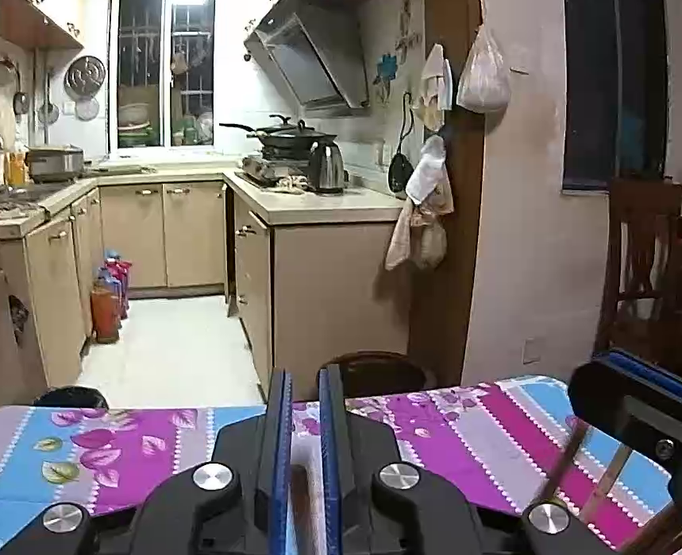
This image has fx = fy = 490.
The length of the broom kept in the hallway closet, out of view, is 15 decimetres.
> Looking at this photo, what's the depth of the surface at <100, 284> in centimetres? Just the number.
231
> I want to know how far the surface at <610, 35> is from the camera. Measure in centimetres. Just the number.
154
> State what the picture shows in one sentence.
The picture shows a home kitchen seen from beside a table with a colourful cloth, with black gripper parts in the foreground.
> What's the distance to the table located at <28, 475> from the camera position in centimetres? Just the number.
39
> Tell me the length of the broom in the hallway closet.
The broom is 15 decimetres long.
> For this image, determine the depth of the surface at <159, 282>. Measure in centimetres. Just the number.
289
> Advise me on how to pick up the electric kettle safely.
Grip the kettle by its handle and keep it upright in case there is hot water inside.
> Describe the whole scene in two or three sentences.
A kitchen with beige cabinets and pale counters runs around a light floor, with a window at the back and a range hood above the stove. Bags hang along the wall on the right, and a dark wooden chair stands near a dark window. In the foreground, black gripper parts with blue edges extend over a table covered by a striped, leaf-patterned cloth.
